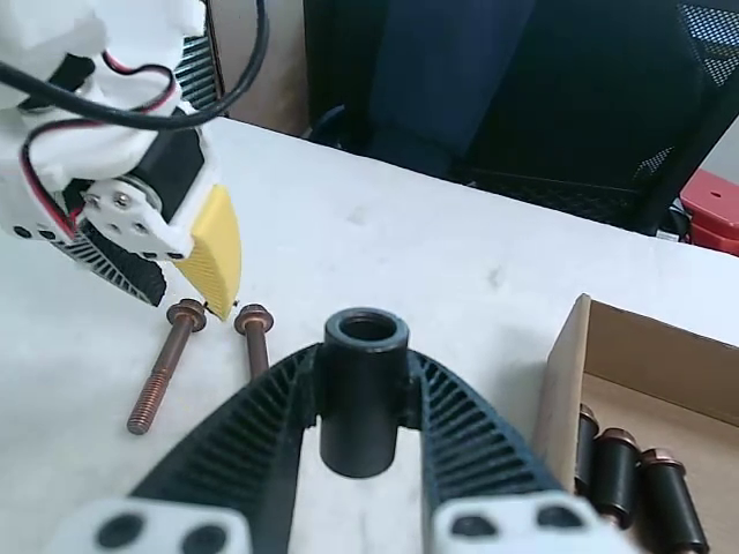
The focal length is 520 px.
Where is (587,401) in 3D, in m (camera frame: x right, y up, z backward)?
(0.112, -0.067, -0.281)

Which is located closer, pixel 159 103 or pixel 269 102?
pixel 159 103

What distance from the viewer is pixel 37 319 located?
0.27 m

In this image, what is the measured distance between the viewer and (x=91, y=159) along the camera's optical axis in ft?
0.45

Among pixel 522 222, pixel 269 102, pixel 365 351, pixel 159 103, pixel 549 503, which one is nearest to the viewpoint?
pixel 549 503

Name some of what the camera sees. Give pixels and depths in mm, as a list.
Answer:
- upright black sleeve (364, 387): 121 mm
- dark chair (508, 80): 523 mm

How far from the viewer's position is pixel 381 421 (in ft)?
0.42

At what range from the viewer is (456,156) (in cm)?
51.9

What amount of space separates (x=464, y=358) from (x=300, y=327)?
0.10 meters

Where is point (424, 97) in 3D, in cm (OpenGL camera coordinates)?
(4.2, 16.8, -48.6)

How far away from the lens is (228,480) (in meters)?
0.09

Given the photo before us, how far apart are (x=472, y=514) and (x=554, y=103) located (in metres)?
0.54

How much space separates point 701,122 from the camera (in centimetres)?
55.6

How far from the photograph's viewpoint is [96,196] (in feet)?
0.49

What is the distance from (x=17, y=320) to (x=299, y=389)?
223 mm

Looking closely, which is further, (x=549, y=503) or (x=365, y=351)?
(x=365, y=351)

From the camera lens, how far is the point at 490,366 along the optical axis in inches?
11.57

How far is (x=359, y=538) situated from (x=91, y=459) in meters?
0.12
